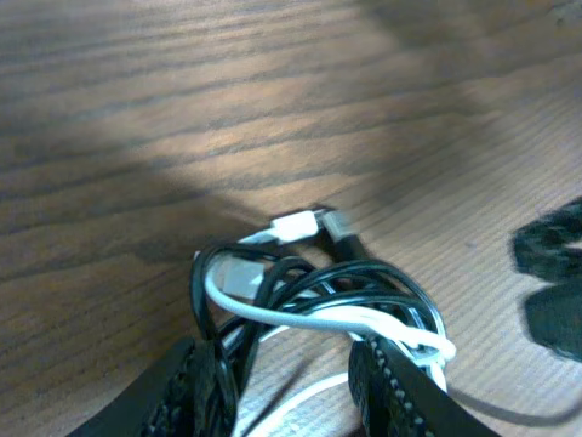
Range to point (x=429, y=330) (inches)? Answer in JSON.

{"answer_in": 5.5}

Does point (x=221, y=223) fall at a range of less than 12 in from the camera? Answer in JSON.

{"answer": true}

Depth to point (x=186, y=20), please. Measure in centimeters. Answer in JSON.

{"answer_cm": 16.8}

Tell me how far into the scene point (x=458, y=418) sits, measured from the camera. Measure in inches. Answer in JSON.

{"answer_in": 2.4}

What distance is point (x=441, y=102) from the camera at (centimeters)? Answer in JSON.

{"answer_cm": 21.6}

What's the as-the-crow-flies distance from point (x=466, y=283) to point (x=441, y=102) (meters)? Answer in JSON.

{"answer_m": 0.098}

